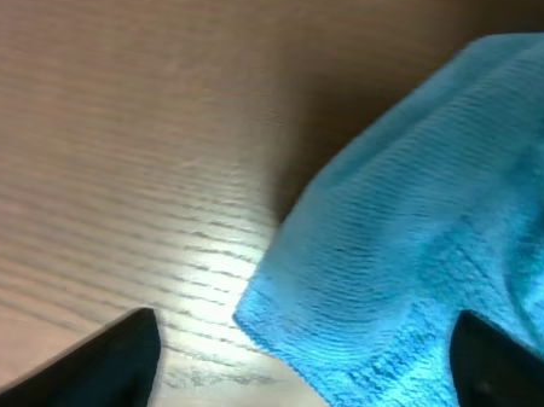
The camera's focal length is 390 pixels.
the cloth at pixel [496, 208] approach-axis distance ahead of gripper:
0.039 meters
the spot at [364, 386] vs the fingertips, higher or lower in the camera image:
Lower
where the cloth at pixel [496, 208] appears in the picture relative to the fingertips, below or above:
Above
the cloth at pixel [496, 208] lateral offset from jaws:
Right: 0.063 meters
